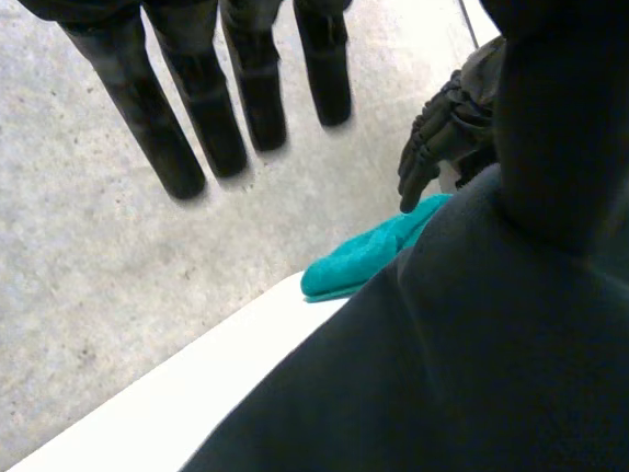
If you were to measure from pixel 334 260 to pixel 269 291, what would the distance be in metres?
0.297

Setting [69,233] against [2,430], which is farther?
[69,233]

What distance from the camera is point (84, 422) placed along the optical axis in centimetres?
56.1

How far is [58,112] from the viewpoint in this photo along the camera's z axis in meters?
0.656

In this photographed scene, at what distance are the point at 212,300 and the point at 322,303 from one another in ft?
0.863

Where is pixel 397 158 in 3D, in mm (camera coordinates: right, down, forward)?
(274, -257, 1423)

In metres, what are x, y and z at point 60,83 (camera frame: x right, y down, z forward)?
(-0.389, -0.234, 0.668)

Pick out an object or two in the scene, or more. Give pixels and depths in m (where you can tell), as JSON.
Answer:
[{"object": "green towel", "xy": [369, 254], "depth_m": 0.534}, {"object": "dark garment", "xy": [468, 391]}]

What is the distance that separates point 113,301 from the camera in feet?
2.136

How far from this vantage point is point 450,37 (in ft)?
6.954

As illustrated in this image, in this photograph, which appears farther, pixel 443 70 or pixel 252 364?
pixel 443 70

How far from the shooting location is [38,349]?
1.860ft

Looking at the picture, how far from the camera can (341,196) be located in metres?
1.143

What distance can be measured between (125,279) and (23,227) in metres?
0.154

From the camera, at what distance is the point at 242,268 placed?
0.846 meters

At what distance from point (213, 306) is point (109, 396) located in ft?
0.731

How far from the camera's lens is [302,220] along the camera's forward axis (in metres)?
1.010

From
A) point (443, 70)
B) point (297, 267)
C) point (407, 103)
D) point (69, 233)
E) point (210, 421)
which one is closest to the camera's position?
point (210, 421)
